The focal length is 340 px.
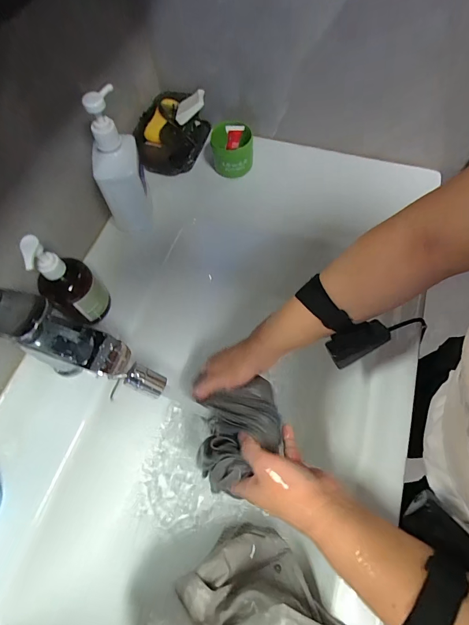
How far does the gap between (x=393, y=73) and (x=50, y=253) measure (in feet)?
2.175

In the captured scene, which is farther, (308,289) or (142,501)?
(142,501)

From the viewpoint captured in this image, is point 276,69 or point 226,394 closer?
point 226,394

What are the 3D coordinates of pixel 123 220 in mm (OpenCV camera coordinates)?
(-171, -142, 529)

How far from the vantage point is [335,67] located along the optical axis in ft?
1.854

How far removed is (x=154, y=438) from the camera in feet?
1.760

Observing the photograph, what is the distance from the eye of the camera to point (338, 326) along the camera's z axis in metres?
0.386

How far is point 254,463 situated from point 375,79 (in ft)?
2.252

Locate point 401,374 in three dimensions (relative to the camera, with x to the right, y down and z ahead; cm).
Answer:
(21.9, 8.1, 44.9)

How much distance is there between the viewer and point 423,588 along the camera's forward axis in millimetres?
247

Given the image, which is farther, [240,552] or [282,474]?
[240,552]

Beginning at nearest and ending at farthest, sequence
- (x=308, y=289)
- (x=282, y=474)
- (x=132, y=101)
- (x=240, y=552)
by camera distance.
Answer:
(x=282, y=474), (x=308, y=289), (x=240, y=552), (x=132, y=101)

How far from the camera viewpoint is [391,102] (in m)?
0.708

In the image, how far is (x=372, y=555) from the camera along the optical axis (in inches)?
10.49

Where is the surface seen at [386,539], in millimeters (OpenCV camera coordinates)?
(123, 185, 278)

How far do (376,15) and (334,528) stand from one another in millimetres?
619

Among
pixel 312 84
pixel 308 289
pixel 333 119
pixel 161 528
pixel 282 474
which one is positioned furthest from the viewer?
pixel 333 119

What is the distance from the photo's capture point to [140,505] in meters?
0.502

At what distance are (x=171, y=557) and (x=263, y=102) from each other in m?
0.757

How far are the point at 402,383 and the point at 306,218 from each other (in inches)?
12.45

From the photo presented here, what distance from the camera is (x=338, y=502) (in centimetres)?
30.8

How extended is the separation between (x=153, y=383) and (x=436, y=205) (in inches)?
12.72

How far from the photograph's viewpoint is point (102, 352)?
0.344 m
